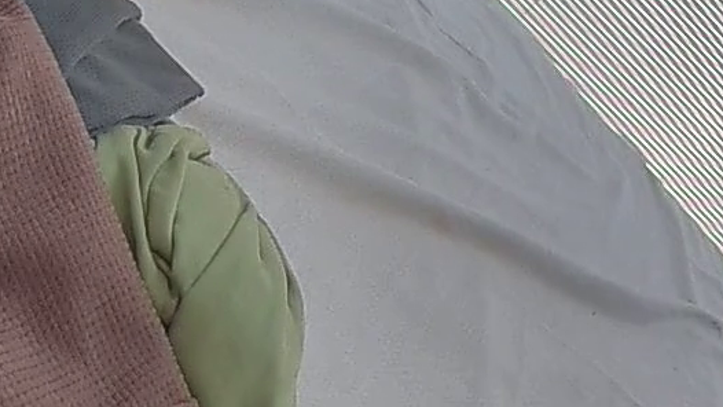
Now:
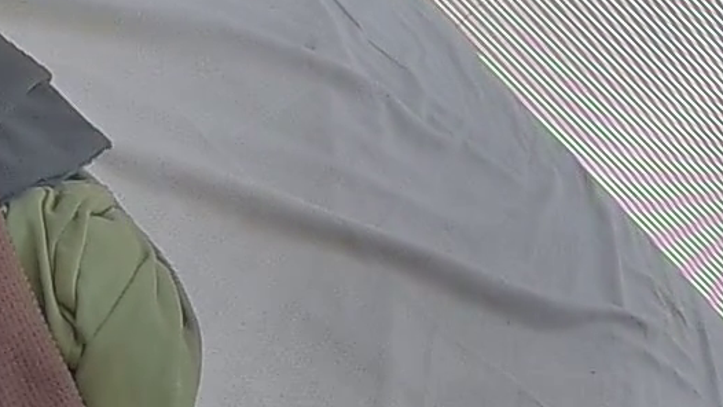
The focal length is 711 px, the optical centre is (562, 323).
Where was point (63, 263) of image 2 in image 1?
[158, 205]
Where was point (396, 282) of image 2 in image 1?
[485, 264]
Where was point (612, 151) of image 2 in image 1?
[673, 153]
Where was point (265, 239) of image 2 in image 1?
[355, 211]
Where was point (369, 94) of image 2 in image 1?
[445, 77]
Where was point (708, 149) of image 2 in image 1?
out of view
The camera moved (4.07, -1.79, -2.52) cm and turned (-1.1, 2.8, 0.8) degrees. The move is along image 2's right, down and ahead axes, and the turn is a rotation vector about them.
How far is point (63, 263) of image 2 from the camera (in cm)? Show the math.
Match in image 1: (158, 205)
Lens distortion: too large to triangulate
Depth ≈ 22.2 cm
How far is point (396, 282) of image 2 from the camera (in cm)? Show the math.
Match in image 1: (485, 264)
Lens distortion: small
Without the rotation = (485, 264) rotated by (1.1, -2.8, -0.8) degrees = (449, 251)
Shift in x = 449 - 396 = 53 px
Pixels from centre = 449 - 562 = -113 px
Depth = (focal length * move right - pixels from centre * move ahead) / shift = (711 * 4.07 - (-113) * (-2.52)) / 53 = (2893.77 - 284.76) / 53 = 2609.01 / 53 = 49.2 cm
